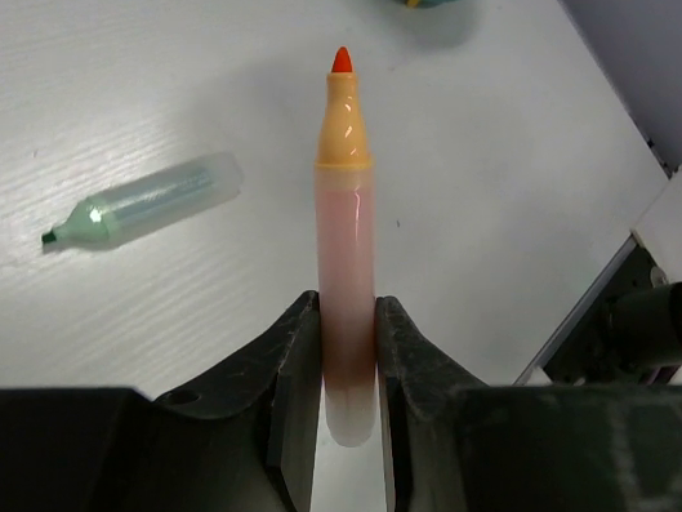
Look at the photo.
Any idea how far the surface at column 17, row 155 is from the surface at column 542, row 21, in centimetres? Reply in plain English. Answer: Around 49.1cm.
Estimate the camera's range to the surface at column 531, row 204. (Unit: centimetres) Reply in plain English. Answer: It's roughly 41.8cm from the lens.
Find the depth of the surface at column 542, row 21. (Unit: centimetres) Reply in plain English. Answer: Around 51.0cm.
